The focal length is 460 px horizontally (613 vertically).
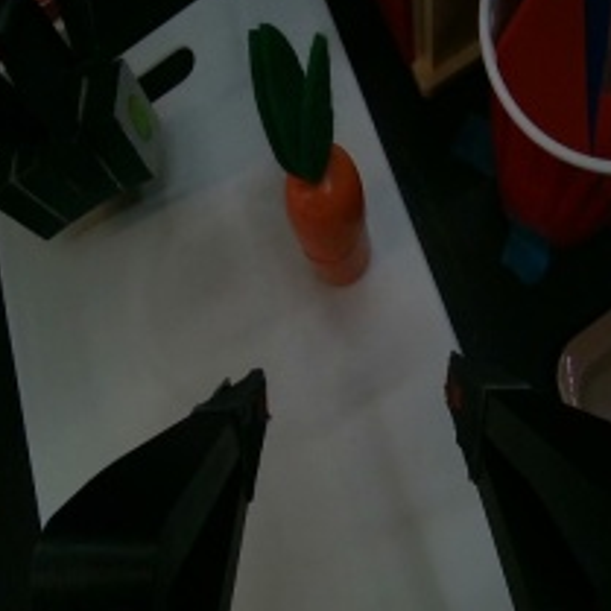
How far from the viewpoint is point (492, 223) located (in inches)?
9.76

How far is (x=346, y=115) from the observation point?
281 millimetres

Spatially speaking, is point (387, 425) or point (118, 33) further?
point (118, 33)

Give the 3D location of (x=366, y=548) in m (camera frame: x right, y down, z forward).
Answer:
(0.031, 0.091, 0.223)

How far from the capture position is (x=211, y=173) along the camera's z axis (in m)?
0.297

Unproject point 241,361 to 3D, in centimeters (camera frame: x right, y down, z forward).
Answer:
(-3.6, 2.4, 26.3)

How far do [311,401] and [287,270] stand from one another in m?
0.059

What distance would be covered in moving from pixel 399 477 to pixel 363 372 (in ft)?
0.147

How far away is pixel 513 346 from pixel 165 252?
0.683 ft

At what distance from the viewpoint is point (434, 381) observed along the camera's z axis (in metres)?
0.233

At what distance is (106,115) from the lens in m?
0.235

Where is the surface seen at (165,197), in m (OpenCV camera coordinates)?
(-0.090, -0.052, 0.303)

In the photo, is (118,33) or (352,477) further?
(118,33)

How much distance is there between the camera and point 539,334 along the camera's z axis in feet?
0.750

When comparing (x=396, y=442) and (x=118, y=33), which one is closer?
(x=396, y=442)

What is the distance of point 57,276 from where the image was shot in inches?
12.29

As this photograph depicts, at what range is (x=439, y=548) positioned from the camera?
213mm

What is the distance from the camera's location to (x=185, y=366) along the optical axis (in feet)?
0.887

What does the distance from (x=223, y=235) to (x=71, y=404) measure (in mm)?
121

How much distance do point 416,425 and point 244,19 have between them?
231 mm

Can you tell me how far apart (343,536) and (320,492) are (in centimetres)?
2.0
